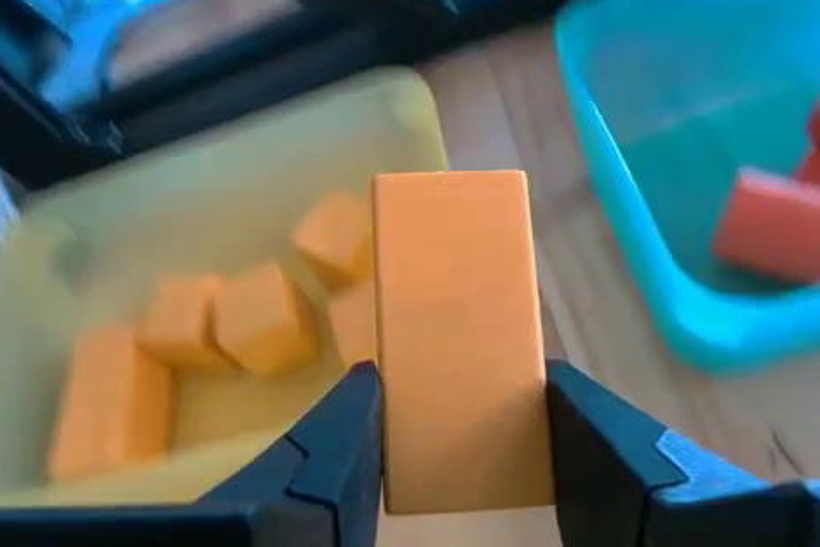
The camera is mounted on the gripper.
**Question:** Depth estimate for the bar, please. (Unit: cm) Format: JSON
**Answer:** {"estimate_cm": 10.0}

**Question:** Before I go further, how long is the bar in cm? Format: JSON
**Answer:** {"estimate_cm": 6.1}

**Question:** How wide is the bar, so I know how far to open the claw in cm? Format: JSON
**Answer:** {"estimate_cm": 2.9}

